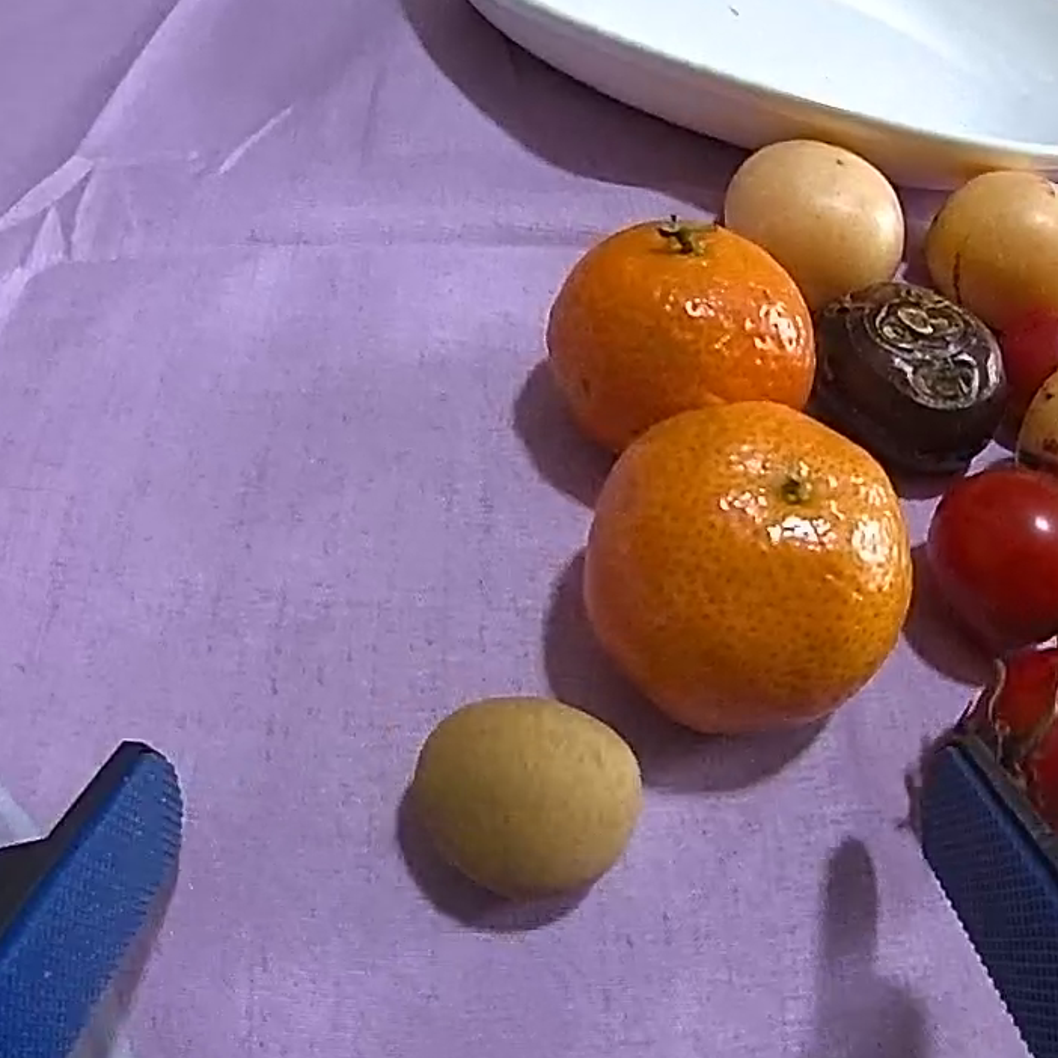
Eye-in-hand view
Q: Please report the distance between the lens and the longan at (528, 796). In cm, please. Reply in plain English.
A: From the lens, the longan at (528, 796) is about 11.1 cm away.
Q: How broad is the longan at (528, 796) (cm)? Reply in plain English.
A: The longan at (528, 796) is approximately 3.0 cm in width.
